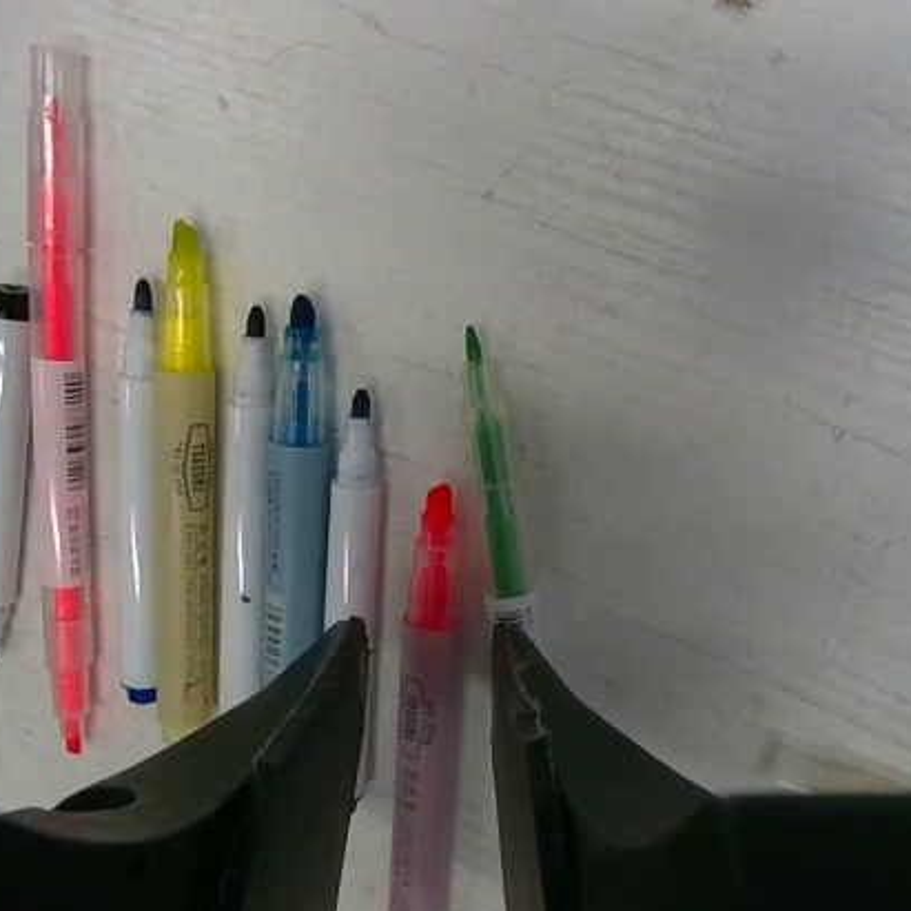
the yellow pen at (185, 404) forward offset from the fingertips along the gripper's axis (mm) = 39
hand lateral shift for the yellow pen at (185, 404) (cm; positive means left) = 5
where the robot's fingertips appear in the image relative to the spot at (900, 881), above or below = above
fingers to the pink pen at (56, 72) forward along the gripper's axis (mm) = 80
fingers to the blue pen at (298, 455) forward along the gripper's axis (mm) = 30
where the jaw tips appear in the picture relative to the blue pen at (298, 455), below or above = below
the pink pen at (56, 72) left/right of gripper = left
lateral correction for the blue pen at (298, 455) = left
